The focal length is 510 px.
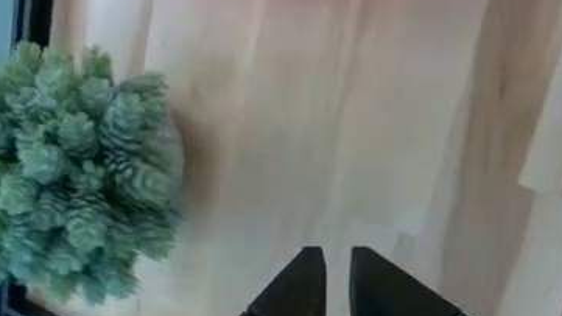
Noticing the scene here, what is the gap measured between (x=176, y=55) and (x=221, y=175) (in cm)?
9.1

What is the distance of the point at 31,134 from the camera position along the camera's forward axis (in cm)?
26.3

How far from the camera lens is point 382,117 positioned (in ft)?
1.012

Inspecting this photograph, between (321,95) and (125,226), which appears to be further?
(321,95)

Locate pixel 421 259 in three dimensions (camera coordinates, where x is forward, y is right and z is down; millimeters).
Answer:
(306, 87, 63)

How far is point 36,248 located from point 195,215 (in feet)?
0.425

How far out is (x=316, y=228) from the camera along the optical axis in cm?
33.4

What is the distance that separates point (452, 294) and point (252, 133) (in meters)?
0.166

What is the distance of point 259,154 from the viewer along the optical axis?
347mm

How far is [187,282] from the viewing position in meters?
0.383

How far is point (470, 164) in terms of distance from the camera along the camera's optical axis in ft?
0.949

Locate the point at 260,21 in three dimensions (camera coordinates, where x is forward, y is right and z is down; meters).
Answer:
(0.337, -0.013, -0.089)

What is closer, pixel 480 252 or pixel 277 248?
pixel 480 252

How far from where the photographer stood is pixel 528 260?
0.280 metres

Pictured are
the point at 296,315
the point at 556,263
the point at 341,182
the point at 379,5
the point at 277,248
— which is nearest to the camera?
the point at 296,315

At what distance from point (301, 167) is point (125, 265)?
0.411 ft

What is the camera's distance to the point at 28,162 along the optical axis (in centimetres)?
24.8

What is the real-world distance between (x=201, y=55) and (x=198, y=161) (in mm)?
75

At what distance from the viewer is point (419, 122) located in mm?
299

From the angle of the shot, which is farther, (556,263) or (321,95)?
(321,95)

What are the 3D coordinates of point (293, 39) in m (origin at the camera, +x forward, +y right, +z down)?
(0.328, 0.008, -0.075)

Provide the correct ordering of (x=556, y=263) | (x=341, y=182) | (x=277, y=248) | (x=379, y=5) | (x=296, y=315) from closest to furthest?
(x=296, y=315)
(x=556, y=263)
(x=379, y=5)
(x=341, y=182)
(x=277, y=248)

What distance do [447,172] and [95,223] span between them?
0.645 ft
